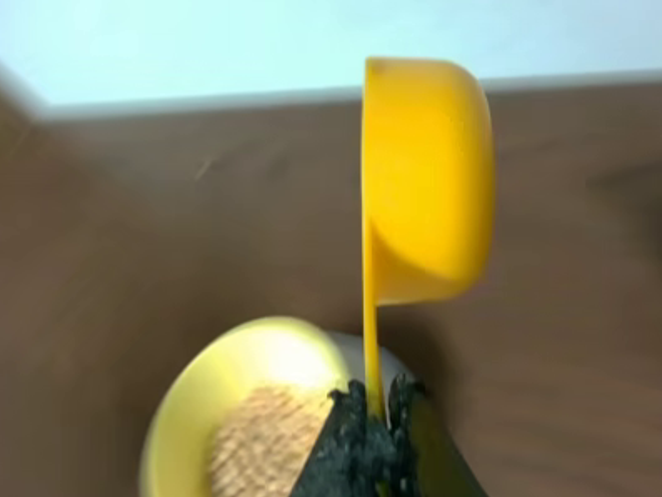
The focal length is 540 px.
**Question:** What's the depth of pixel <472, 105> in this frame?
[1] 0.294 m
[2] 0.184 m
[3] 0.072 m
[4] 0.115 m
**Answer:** [4]

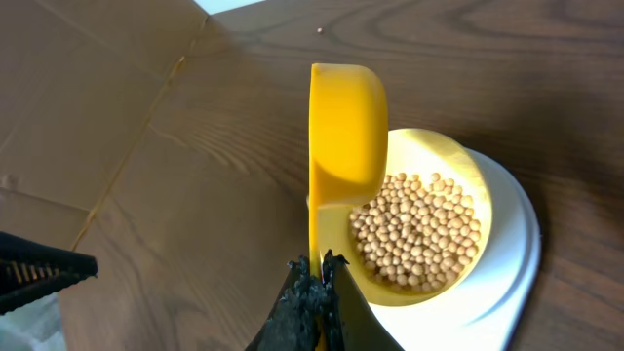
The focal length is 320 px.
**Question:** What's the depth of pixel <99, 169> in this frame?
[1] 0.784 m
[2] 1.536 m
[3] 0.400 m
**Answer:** [1]

